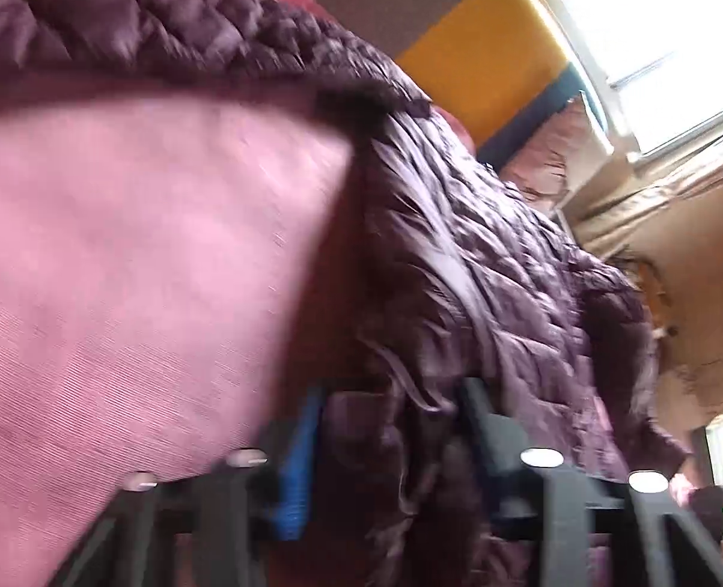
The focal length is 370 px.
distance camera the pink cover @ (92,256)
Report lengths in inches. 3.3
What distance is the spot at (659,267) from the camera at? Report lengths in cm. 205.3
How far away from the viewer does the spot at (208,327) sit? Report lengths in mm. 101
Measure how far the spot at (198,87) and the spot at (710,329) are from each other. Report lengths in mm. 3680
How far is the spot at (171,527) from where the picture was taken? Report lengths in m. 0.057
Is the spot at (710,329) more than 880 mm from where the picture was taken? yes
